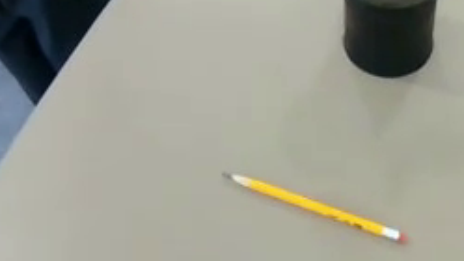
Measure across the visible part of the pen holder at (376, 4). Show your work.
Actual size ≈ 7.1 cm
Edge pixels: (345, 4), (435, 4)
Apparent size = 435 − 345 = 90 px
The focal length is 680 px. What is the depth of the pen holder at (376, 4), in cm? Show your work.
Depth = focal length × actual size / apparent size = 680 × 7.1 / 90 = 53.6 cm
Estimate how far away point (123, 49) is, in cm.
63.6
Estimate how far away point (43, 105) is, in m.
0.626
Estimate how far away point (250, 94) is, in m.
0.597
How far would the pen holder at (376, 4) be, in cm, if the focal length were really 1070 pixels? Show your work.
Depth = focal length × actual size / apparent size = 1070 × 7.1 / 90 = 84.4 cm
